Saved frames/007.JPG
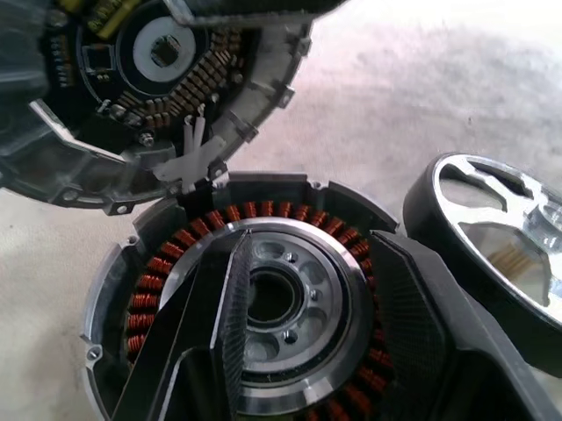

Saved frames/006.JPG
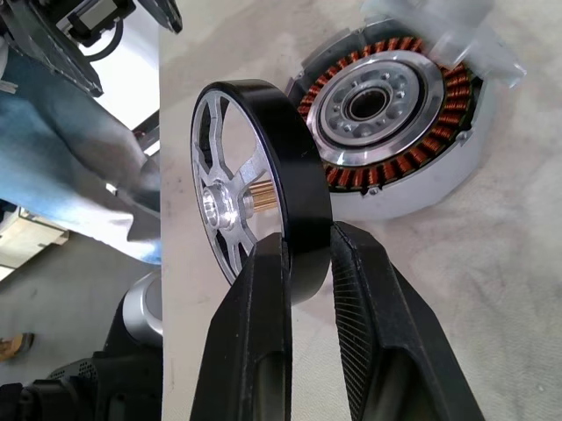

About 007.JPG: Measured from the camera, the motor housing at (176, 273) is 0.100 metres away.
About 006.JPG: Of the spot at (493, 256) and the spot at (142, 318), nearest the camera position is the spot at (493, 256).
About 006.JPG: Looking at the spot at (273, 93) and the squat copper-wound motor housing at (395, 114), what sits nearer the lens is the spot at (273, 93).
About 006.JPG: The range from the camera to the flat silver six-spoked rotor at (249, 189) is 0.129 metres.
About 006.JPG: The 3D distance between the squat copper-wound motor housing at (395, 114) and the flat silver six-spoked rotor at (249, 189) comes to 0.065 metres.
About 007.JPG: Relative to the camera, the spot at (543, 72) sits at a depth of 0.252 metres.
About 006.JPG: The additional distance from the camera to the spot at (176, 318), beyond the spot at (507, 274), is 0.086 metres.
